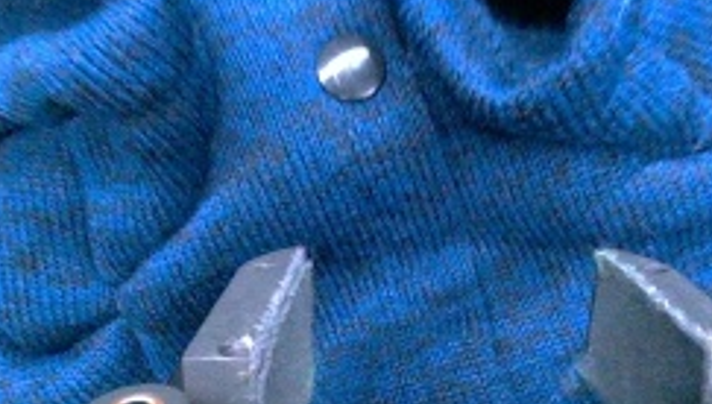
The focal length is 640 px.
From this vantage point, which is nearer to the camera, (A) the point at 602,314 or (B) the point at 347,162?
(A) the point at 602,314

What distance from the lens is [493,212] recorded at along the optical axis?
11.6 centimetres

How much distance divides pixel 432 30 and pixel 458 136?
0.061 ft

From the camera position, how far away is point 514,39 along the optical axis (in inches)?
4.44

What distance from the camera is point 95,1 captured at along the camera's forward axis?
0.120m

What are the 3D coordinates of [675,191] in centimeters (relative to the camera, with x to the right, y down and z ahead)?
(5.6, -0.2, 10.9)

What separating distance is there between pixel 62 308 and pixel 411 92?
0.253 feet

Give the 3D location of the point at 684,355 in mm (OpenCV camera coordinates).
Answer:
(38, 18, 71)

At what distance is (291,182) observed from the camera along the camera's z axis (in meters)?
0.113

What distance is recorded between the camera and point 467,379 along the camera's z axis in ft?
0.373

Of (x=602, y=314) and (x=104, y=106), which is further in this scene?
(x=104, y=106)

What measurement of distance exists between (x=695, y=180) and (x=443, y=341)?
2.09 inches

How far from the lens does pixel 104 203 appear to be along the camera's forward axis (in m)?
0.122

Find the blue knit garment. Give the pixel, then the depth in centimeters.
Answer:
(435, 200), 11.7 centimeters

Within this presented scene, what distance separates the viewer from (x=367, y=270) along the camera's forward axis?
11.9 centimetres

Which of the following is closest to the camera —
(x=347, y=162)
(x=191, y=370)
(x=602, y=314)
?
(x=191, y=370)

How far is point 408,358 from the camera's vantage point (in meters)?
0.116

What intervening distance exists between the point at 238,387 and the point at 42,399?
0.071 metres
